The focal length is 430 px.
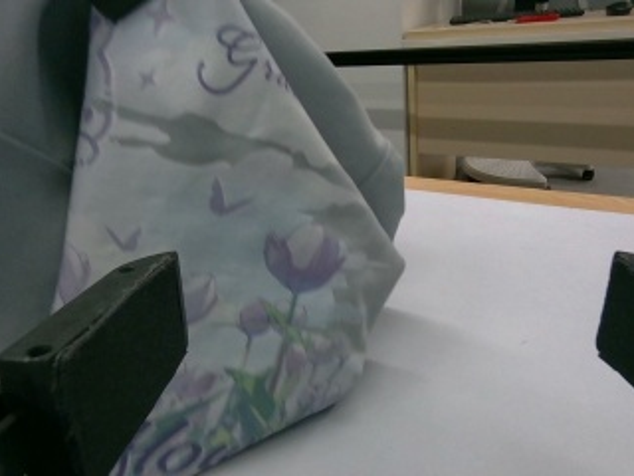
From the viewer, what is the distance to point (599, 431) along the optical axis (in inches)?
7.73

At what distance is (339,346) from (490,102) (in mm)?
1407

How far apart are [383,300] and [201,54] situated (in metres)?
0.141

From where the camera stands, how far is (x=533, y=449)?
19.4 centimetres

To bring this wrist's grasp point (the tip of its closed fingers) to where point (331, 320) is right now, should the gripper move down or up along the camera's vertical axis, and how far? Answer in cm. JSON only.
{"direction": "down", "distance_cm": 3.2}

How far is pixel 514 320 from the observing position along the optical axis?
27.7 cm

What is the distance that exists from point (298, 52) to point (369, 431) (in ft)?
0.615

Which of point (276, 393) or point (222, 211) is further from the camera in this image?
point (276, 393)

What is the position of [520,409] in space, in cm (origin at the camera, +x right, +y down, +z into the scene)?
(10.5, 8.9, 21.4)

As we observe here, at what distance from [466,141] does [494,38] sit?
35.0 cm

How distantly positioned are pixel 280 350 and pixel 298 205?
0.065 m

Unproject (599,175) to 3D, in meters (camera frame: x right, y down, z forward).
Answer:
(1.312, -0.290, 1.890)

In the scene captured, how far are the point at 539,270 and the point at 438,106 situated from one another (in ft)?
4.303

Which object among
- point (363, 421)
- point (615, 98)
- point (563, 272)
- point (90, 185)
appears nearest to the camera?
point (90, 185)

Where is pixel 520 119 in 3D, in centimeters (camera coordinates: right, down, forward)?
(66.8, -38.8, 136.2)

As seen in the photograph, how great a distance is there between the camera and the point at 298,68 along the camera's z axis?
20.0 cm

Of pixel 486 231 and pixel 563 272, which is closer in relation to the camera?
pixel 563 272

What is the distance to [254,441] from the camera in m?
0.212

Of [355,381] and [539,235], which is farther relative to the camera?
[539,235]

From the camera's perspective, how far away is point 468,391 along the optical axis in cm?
23.0

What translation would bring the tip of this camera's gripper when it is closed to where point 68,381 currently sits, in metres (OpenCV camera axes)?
(-0.050, 0.012, -0.053)

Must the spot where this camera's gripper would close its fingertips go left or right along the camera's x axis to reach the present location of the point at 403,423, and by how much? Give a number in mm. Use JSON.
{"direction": "right", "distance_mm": 26}

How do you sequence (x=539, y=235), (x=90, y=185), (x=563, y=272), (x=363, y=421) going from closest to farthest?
(x=90, y=185) < (x=363, y=421) < (x=563, y=272) < (x=539, y=235)

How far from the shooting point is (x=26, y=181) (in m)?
0.185

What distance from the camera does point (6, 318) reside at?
0.649ft

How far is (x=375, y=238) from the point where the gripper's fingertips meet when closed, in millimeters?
99

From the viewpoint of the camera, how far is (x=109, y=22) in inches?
6.92
